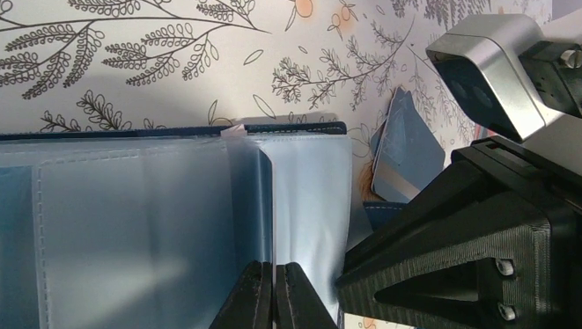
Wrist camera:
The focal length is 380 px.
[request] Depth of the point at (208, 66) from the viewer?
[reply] 12.1 centimeters
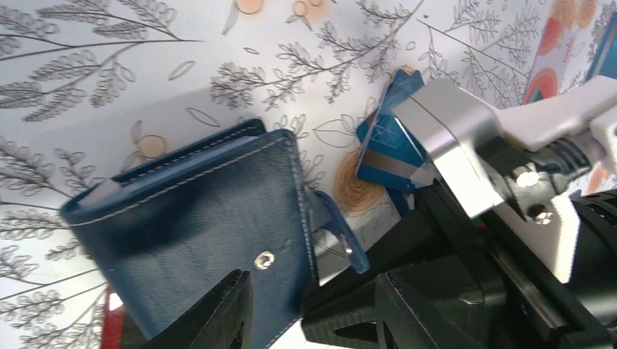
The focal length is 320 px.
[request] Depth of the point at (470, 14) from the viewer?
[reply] 18.5 centimeters
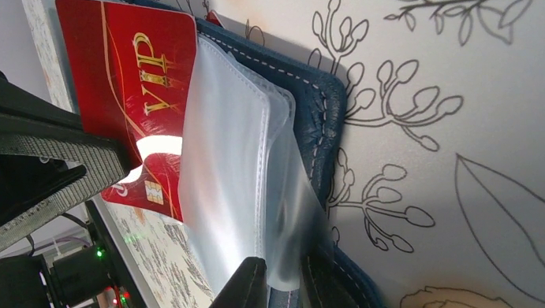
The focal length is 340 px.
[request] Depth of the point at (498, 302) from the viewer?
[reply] 5.6 centimeters
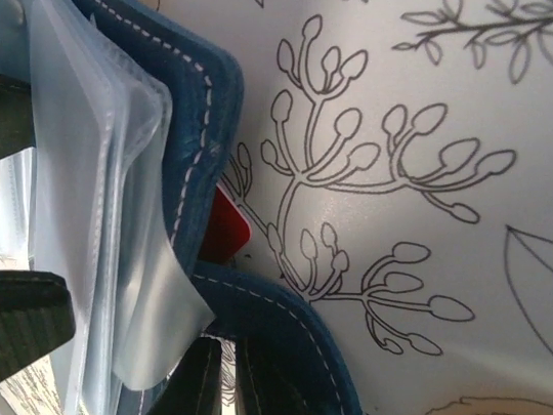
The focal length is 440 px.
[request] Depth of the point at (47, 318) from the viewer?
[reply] 6.9 centimeters
